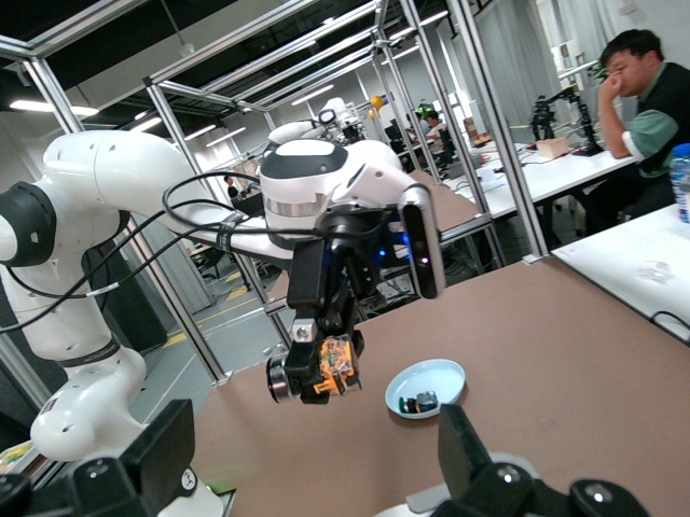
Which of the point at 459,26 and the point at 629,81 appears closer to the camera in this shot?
the point at 459,26

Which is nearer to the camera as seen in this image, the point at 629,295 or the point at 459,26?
the point at 629,295

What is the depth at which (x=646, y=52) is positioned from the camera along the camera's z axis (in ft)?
6.164

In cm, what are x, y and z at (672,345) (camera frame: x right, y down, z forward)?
(59.5, 15.6, 75.8)

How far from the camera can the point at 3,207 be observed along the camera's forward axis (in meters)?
0.475

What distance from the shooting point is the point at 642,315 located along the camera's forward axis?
2.834ft

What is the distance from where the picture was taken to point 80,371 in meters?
0.691

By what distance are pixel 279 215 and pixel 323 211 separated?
5.2 cm

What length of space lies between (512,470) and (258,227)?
1.370 feet

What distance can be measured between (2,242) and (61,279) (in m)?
0.122

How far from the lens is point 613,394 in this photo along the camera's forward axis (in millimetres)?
712

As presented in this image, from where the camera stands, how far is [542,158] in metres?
2.487

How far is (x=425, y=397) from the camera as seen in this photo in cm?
87.7

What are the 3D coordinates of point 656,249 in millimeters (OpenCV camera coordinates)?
(796, -28, 1067)

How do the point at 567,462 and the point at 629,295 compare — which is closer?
the point at 567,462

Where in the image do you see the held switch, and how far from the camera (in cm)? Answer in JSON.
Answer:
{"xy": [323, 366], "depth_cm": 40.6}

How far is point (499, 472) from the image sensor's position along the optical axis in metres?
0.105

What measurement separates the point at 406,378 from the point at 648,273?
2.066 ft
